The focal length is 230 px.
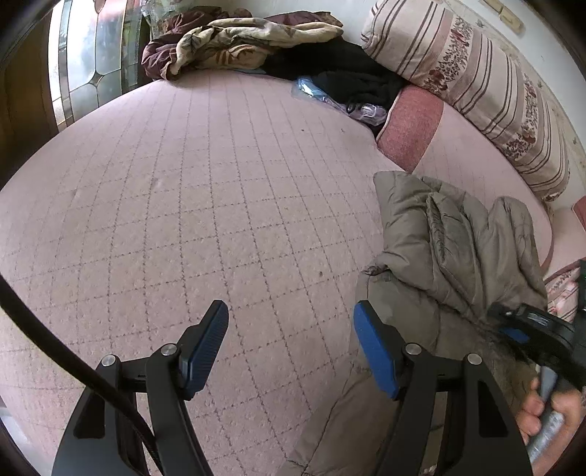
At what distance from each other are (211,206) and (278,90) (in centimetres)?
37.4

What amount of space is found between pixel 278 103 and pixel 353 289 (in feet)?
1.245

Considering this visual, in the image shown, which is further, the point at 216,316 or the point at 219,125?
the point at 219,125

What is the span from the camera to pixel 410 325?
169mm

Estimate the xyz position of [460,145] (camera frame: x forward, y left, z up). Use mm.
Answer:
(384, -400, 237)

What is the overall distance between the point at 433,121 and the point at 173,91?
0.569m

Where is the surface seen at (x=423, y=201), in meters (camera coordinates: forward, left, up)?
(0.251, -0.169, 0.056)

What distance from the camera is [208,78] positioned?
0.380 m

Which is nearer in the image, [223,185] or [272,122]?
[223,185]

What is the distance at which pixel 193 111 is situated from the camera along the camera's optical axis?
0.996 ft

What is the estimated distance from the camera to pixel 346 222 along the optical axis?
26.6 cm

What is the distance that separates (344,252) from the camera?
0.239 m

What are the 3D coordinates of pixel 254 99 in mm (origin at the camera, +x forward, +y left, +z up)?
(371, 73, 285)

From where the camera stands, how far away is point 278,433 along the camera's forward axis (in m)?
0.121

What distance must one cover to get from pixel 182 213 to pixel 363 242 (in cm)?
20.3

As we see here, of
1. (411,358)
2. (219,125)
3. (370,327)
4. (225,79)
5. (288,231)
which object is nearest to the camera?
(411,358)

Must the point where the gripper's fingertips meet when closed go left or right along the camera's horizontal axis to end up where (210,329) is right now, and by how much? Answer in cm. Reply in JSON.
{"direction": "left", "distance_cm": 3.4}

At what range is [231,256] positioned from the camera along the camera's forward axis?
0.630ft

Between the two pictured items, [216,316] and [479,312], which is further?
[479,312]

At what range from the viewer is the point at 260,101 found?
0.372 meters

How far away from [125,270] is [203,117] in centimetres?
27.2

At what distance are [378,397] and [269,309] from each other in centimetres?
11.1

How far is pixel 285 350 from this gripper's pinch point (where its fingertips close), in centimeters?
5.7

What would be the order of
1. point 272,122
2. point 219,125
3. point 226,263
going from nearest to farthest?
1. point 226,263
2. point 219,125
3. point 272,122

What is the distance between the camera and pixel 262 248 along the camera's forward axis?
0.207 meters

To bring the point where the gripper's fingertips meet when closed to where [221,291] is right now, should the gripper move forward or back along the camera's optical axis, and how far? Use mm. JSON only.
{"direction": "forward", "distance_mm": 41}

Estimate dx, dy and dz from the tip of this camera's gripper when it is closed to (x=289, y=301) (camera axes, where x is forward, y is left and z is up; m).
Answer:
(0.057, 0.002, -0.013)
